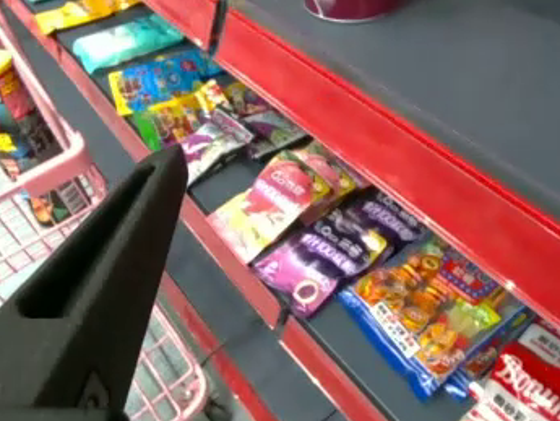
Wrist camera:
camera-to-surface at [320, 246] distance	73.9 cm
distance camera to the surface at [544, 15]	33.9 cm
the surface at [119, 57] rearward offset from the surface at [445, 65]	83.2 cm
the surface at [388, 351] depth	61.1 cm
range the surface at [388, 351] to the surface at [203, 34]	40.2 cm
the surface at [150, 59] vs the surface at [203, 34] nearer	the surface at [203, 34]
